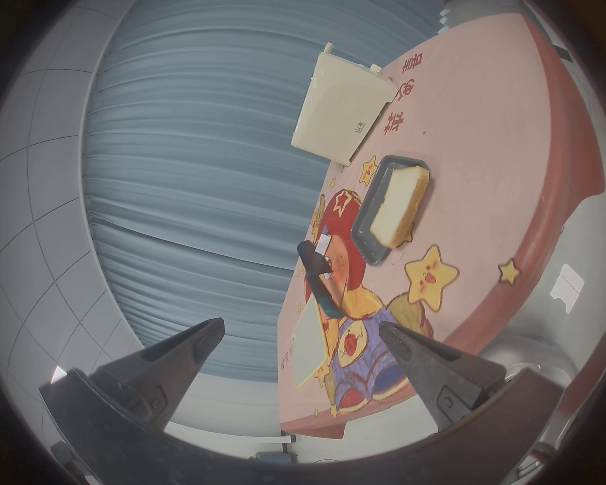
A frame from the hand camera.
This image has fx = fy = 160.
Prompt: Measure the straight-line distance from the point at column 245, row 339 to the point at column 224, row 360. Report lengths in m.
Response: around 0.90 m

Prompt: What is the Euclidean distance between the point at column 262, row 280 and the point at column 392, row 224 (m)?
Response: around 1.32 m

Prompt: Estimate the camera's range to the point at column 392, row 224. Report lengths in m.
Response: around 0.18 m

